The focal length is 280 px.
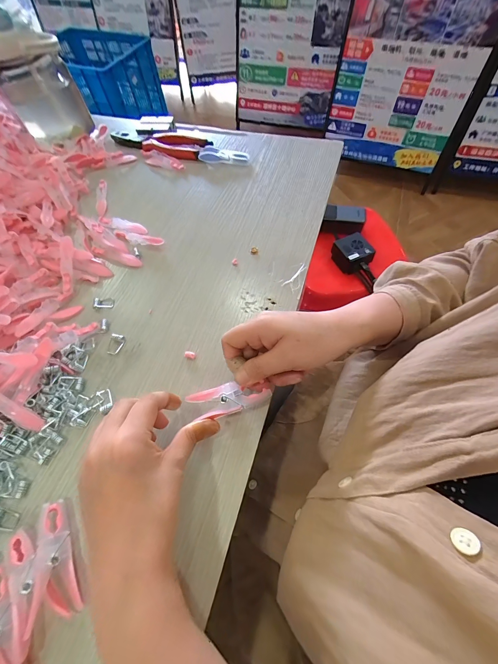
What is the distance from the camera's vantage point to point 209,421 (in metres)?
0.243

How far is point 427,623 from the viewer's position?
0.132 meters

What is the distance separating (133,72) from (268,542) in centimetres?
260.4

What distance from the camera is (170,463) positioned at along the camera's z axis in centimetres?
20.7

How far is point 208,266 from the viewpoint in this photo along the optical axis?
1.184 feet

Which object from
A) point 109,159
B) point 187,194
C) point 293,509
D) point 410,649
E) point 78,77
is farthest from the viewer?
point 78,77

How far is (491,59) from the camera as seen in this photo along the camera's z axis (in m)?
0.998

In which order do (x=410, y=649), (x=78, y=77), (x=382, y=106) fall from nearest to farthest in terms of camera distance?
(x=410, y=649)
(x=382, y=106)
(x=78, y=77)

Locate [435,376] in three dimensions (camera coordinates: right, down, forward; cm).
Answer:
(12.9, 3.1, 19.0)

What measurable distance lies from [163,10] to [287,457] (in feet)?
9.521

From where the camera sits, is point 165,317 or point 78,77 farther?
point 78,77

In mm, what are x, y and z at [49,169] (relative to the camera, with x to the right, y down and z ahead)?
(-316, -257, 437)

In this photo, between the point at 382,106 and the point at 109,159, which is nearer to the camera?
the point at 109,159

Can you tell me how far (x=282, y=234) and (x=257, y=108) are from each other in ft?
6.931

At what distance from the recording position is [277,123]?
201.8 cm

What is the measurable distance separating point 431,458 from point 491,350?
0.080 meters

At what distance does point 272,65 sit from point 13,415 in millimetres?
2635

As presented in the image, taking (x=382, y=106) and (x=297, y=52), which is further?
(x=297, y=52)

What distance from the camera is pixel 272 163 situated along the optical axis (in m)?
0.447

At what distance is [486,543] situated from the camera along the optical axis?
132 millimetres

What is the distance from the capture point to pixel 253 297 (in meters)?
0.332

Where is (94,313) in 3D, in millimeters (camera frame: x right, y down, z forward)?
(-187, -23, 334)

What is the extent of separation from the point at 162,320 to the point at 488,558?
31.5cm
